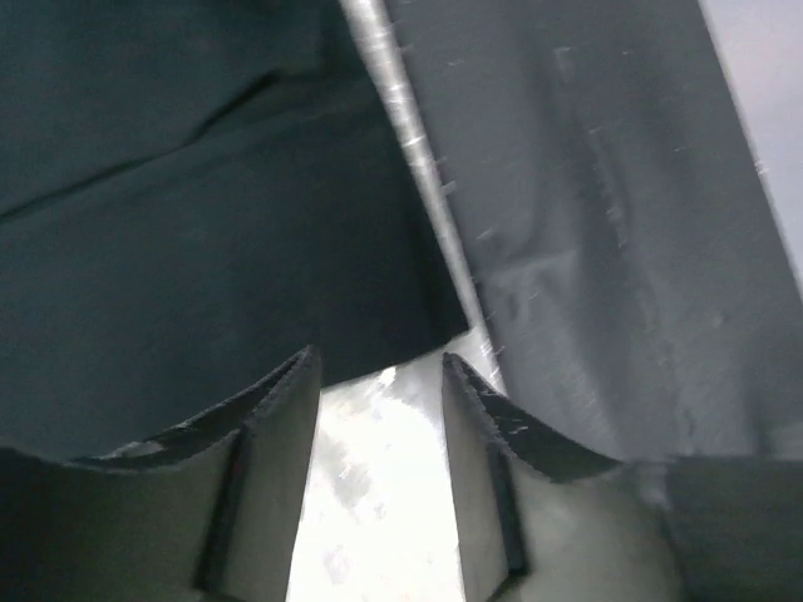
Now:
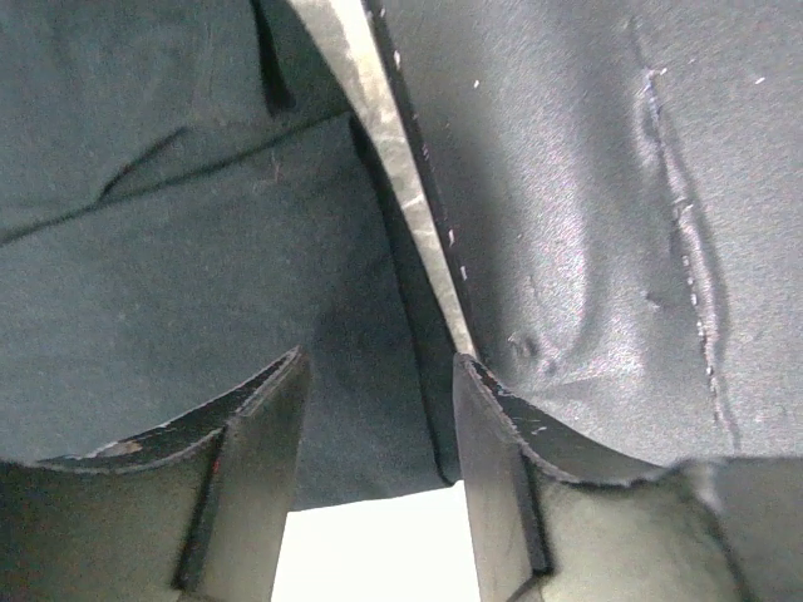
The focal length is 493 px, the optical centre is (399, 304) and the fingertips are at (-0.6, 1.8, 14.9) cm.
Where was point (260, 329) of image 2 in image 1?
[298, 236]
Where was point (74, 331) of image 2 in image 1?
[151, 248]
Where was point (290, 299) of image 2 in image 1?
[322, 211]
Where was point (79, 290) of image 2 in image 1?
[161, 214]
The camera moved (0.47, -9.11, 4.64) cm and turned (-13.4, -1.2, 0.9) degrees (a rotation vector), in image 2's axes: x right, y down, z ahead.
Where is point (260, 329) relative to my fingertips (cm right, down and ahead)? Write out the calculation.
Same point in image 1: (298, 236)
Lens distortion: small
Corrected for the turn = (298, 236) rotated by (13.4, 1.2, -0.9) degrees = (301, 114)
Shift in y = 114 - 329 = -215 px
Pixels from centre = 114 - 304 = -190 px
Depth = (focal length * move down - pixels from centre * move ahead) / shift = (493 * (-9.11) - (-190) * 4.64) / (-215) = (-4491.23 - (-881.6)) / (-215) = -3609.63 / (-215) = 16.8 cm
Right of the camera = (x - centre x) * depth / focal length = (260 - 399) * 16.8 / 493 = -4.7 cm
Down from the camera = (y - centre y) * depth / focal length = (329 - 304) * 16.8 / 493 = 0.9 cm
Offset = (right, down, depth) - fingertips = (-4.7, 0.9, 16.8) - (-0.6, 1.8, 14.9) = (-4.1, -0.9, 1.9) cm
Between the fingers? no
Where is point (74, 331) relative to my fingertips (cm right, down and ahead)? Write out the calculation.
Same point in image 1: (151, 248)
Lens distortion: small
Corrected for the turn = (151, 248) rotated by (13.4, 1.2, -0.9) degrees = (149, 131)
Shift in y = 131 - 331 = -200 px
Pixels from centre = 131 - 304 = -173 px
Depth = (focal length * move down - pixels from centre * move ahead) / shift = (493 * (-9.11) - (-173) * 4.64) / (-200) = (-4491.23 - (-802.72)) / (-200) = -3688.51 / (-200) = 18.4 cm
Right of the camera ~ -12.3 cm
Down from the camera ~ 1.0 cm
Offset = (right, down, depth) - fingertips = (-12.3, 1.0, 18.4) - (-0.6, 1.8, 14.9) = (-11.7, -0.8, 3.5) cm
Between the fingers? no
